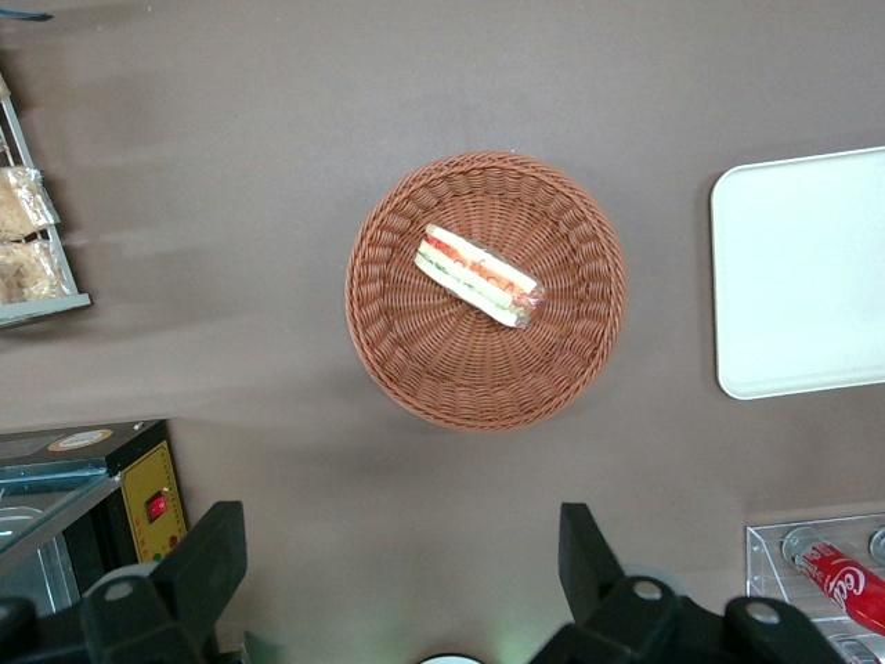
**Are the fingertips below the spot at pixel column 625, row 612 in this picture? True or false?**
false

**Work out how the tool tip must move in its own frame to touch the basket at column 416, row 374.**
left: 1.9 cm, down: 6.2 cm, forward: 44.5 cm

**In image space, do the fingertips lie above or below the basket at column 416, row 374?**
below

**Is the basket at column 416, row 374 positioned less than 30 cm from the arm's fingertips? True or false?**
false

